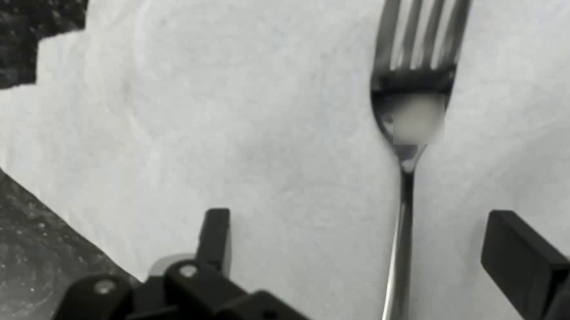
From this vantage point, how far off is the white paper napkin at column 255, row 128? 16.1 cm from the camera.
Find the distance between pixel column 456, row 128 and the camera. Approximately 15.9 cm.
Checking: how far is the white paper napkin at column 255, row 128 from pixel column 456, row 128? Around 6.7 cm.
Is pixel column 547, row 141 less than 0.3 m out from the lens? yes
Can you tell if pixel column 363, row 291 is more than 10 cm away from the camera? yes
